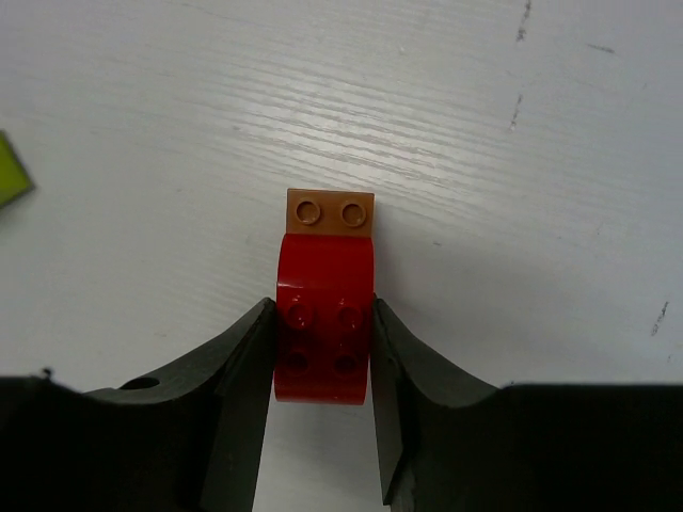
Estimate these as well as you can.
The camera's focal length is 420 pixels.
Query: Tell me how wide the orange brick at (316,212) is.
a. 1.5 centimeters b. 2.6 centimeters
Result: a
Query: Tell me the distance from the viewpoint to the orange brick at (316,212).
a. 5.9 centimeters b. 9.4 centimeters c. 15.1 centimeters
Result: c
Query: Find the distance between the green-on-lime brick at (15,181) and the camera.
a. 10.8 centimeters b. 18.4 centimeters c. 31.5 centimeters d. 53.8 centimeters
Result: b
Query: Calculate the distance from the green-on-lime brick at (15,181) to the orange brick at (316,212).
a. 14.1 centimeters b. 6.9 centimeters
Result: a
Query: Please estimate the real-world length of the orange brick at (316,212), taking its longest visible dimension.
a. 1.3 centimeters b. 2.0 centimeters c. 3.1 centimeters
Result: c
